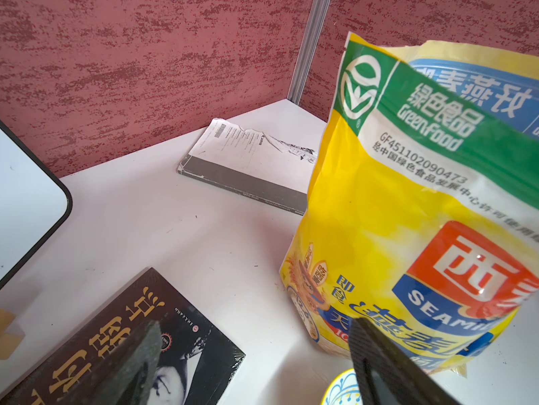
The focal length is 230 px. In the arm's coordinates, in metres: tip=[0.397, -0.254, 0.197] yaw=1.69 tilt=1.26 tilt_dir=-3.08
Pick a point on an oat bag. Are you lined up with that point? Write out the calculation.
Oat bag: at (440, 224)
Spot straight below the gripper: (222, 394)
Offset right in the picture ≈ 0.095 m
Offset up in the picture ≈ 0.044 m
Picture right, in the arm's axes = (cos(yaw), sin(yaw)) = (cos(1.69), sin(1.69)) = (-0.119, 0.993)
Picture up, in the arm's axes = (-sin(yaw), cos(yaw)) = (-0.993, -0.119)
Move = offset right × picture right + offset up × picture up = 0.095 × (-0.119, 0.993) + 0.044 × (-0.993, -0.119) = (-0.055, 0.089) m
Target = tip + move = (0.397, -0.254) + (-0.055, 0.089) = (0.342, -0.165) m
Length of the move = √((-0.055)² + 0.089²) = 0.105 m
Lined up (within 0.02 m)? 0.105 ≥ 0.02, so no
